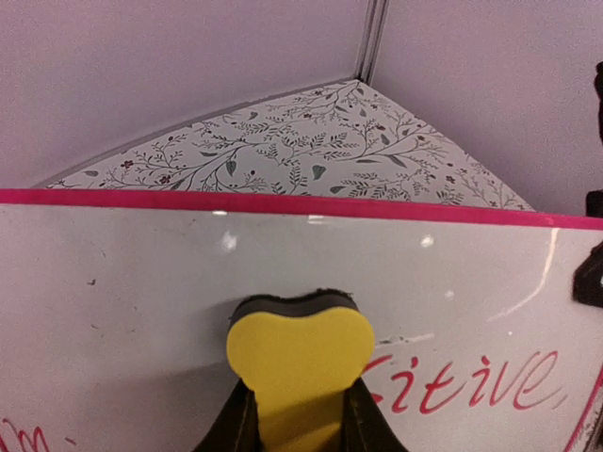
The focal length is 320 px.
1. Which is further off, the yellow eraser near column 301, row 354 or the red handwriting near column 479, row 379?
red handwriting
2. I'd like the distance from the camera to the surface at column 210, row 113. [millimetres] No need to be exact. Just the number.
511
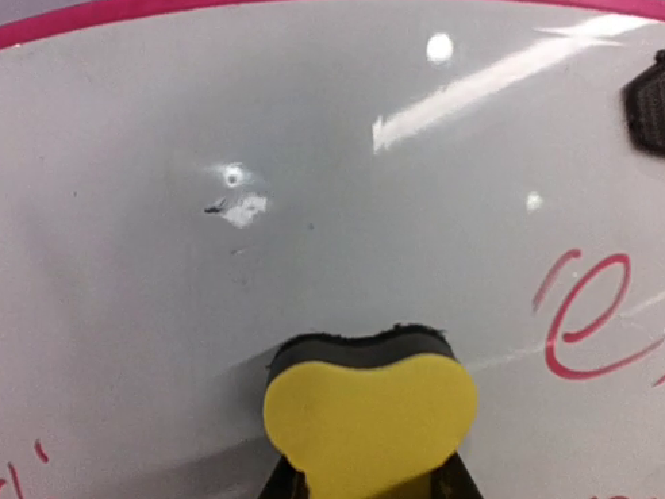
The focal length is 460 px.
3. Which is further off, the surface at column 45, row 479 or the eraser near column 368, row 417?
surface at column 45, row 479
4. I'd like the distance from the camera to the surface at column 446, row 184. [millimetres] No need to be exact. Just the number.
88
